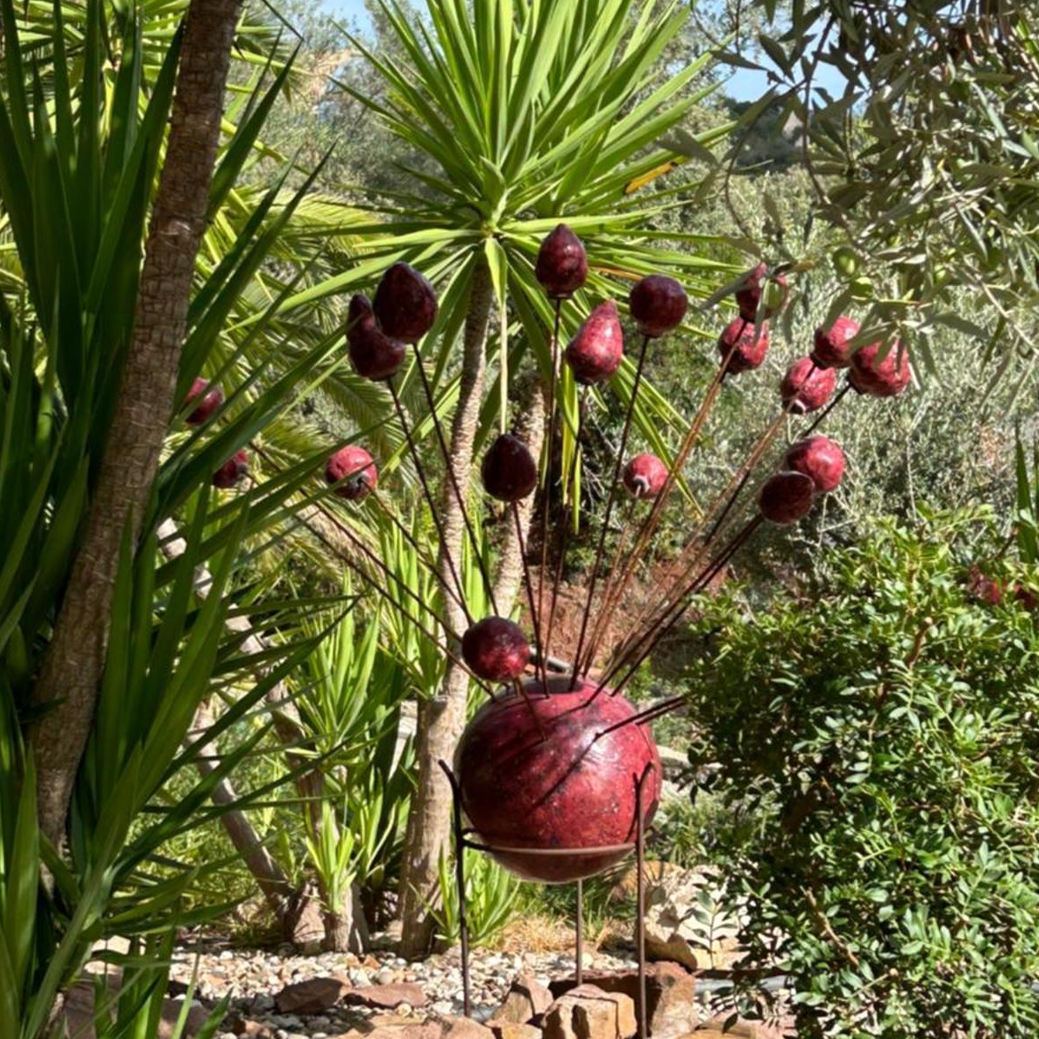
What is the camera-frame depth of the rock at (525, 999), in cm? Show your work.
Edges: (529, 974), (497, 1024)
Actual size across the view ≈ 18.8 cm
Apparent size = √((529 - 497)² + (1024 - 974)²) = 59 px
Focal length ≈ 1670 px
Distance = focal length × actual size / apparent size = 1670 × 18.8 / 59 = 532.1 cm
